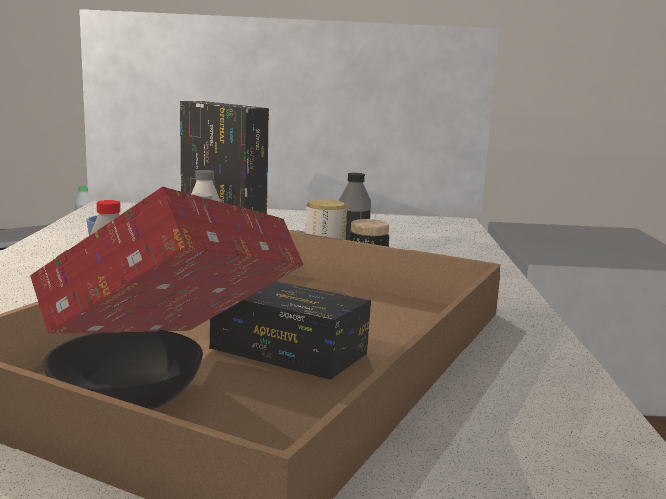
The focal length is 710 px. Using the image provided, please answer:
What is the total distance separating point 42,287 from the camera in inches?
25.69

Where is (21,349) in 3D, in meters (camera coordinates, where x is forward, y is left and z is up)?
(0.762, 0.334, -0.108)

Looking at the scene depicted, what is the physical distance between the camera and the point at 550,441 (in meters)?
0.68

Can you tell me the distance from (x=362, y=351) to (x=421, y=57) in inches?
37.75

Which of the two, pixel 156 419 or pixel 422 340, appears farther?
pixel 422 340

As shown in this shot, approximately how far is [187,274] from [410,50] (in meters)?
1.11

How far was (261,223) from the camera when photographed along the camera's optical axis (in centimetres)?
73.6

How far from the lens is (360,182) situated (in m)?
1.25

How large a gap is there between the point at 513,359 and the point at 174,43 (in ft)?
3.66

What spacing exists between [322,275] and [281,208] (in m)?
0.58

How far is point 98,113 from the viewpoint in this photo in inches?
64.92

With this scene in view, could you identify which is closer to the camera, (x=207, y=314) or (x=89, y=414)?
(x=89, y=414)

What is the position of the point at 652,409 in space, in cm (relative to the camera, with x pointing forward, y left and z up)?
(215.4, -97.4, -48.8)

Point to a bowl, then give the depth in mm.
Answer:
(128, 364), 769 mm

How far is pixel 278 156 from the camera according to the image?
65.65 inches

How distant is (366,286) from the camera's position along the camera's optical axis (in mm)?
1109

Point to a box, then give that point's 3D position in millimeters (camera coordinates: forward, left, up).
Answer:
[295, 329], at (784, 41, -88)

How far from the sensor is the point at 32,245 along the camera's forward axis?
1.29 meters

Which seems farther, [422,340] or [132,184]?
[132,184]
